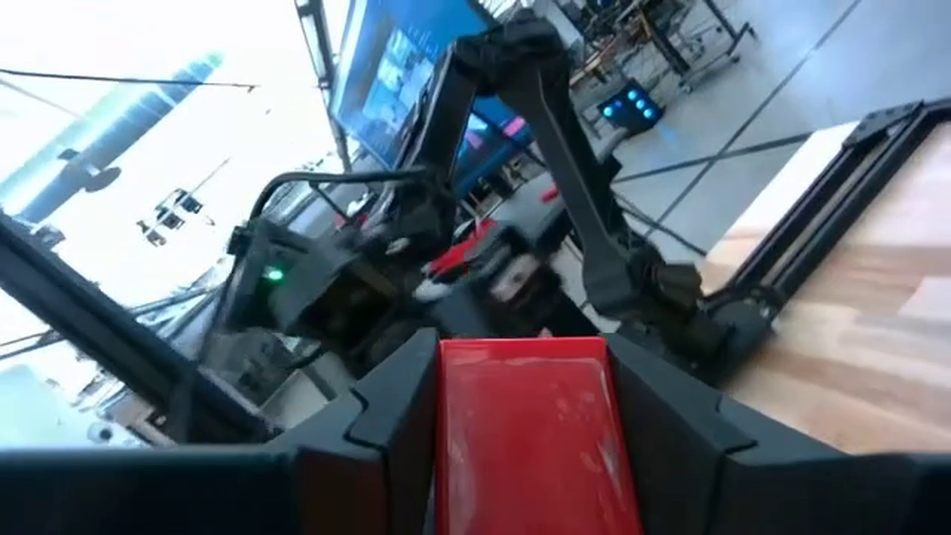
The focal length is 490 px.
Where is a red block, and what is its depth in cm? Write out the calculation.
Pixel: (532, 470)
Edges: (437, 436), (621, 436)
Size in pixels = 621 - 437 = 184 px
Real size: about 3.3 cm
Depth = focal length * real size / size in pixels = 490 * 3.3 / 184 = 8.8 cm
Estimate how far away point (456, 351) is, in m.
0.095
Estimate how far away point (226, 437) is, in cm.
38.8
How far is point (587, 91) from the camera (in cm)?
518.9
